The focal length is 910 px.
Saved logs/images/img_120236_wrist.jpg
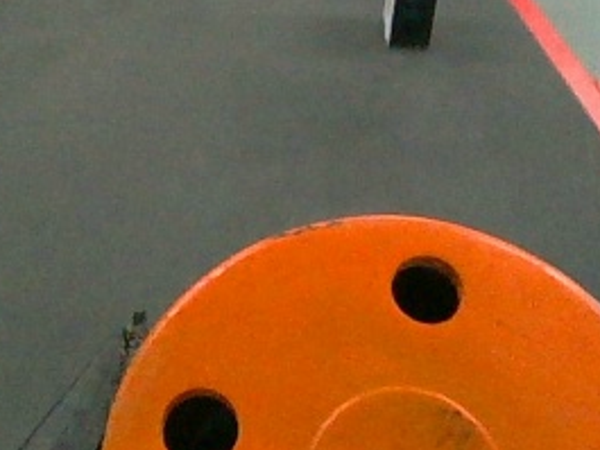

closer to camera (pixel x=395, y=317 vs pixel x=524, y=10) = pixel x=395, y=317
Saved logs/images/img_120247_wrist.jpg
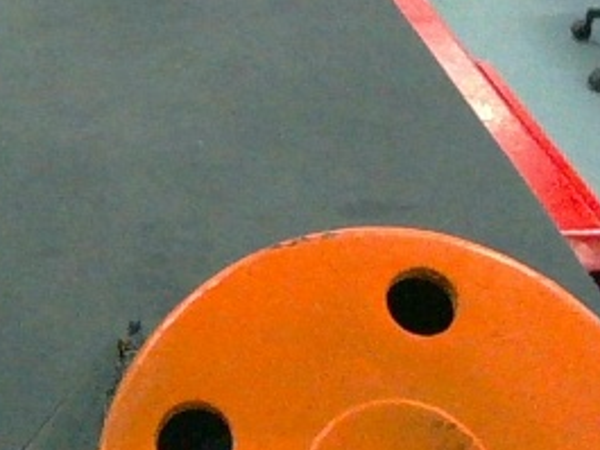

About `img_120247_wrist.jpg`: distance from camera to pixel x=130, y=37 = 27.9 inches
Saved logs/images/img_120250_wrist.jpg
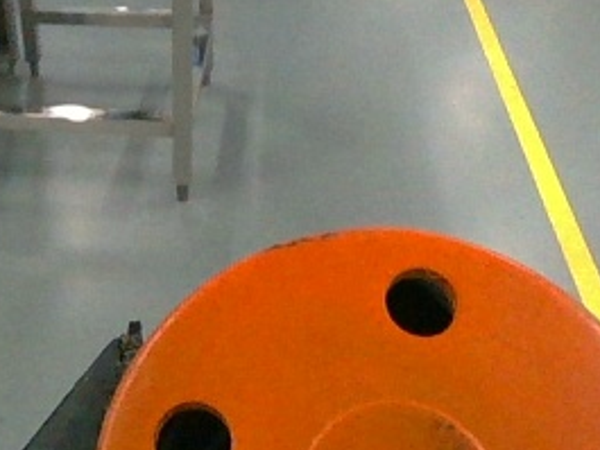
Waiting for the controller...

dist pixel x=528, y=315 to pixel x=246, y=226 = 72.0 inches
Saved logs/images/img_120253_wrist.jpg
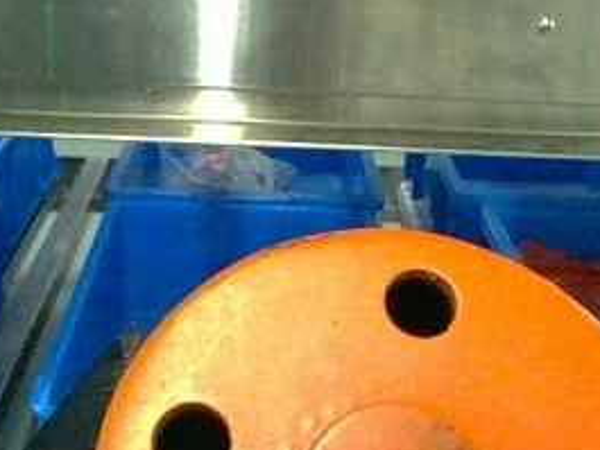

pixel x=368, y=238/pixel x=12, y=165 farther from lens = pixel x=12, y=165
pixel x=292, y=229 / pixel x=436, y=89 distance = 25.0 inches
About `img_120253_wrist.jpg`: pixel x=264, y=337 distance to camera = 2.7 inches
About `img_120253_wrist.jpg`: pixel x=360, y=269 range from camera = 2.8 inches
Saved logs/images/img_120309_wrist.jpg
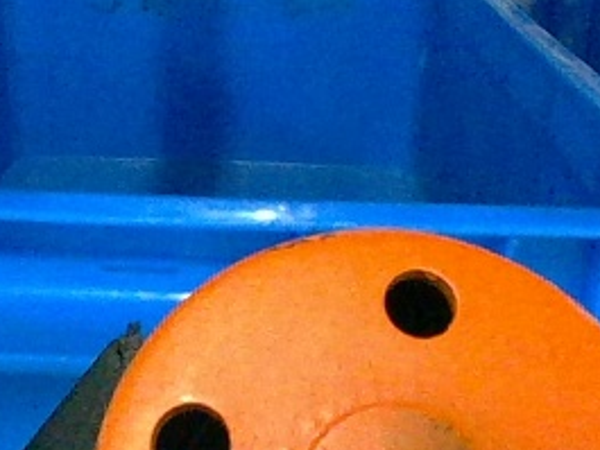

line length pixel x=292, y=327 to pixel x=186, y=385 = 0.4 inches
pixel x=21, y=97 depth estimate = 24.8 inches
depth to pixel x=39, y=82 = 24.7 inches
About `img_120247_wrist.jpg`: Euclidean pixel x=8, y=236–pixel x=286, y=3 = 15.7 inches
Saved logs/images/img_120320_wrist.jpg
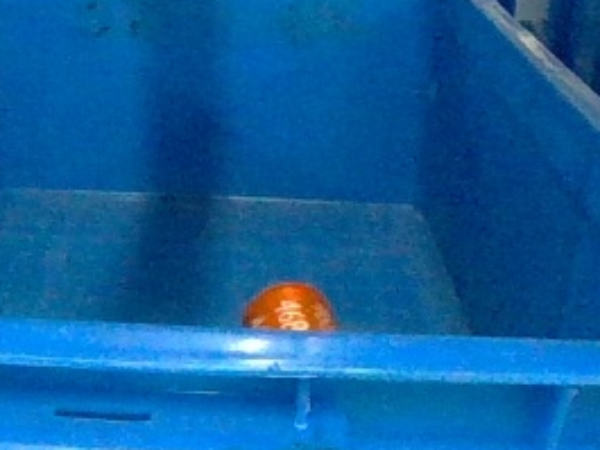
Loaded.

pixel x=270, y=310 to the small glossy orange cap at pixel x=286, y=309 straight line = 0.3 inches
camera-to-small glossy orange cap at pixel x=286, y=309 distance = 16.7 inches
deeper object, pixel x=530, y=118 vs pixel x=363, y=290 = pixel x=363, y=290
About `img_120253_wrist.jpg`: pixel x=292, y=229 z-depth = 43.6 inches
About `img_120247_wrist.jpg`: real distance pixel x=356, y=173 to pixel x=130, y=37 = 10.0 inches
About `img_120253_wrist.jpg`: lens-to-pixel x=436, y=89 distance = 18.9 inches
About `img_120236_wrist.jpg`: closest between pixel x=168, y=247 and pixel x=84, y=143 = pixel x=168, y=247
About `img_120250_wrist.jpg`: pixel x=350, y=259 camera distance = 2.9 inches
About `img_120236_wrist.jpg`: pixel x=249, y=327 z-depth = 2.8 inches
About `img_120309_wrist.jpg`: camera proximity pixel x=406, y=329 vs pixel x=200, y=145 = pixel x=406, y=329
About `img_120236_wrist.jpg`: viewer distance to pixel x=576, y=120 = 32.1 inches
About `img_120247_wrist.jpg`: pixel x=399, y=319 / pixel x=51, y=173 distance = 19.2 inches
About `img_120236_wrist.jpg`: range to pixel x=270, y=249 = 2.9 inches
